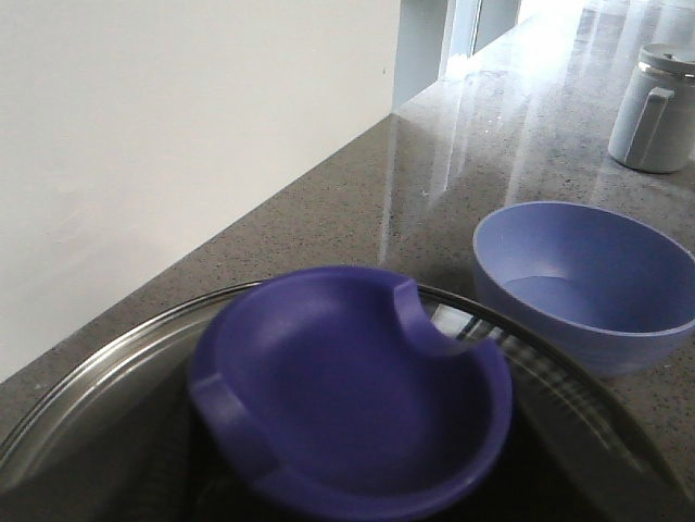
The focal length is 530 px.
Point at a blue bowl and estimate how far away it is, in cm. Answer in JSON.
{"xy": [353, 413], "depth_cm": 10.3}
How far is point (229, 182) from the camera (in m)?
0.471
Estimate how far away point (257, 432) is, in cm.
8.8
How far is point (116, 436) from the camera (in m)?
0.079
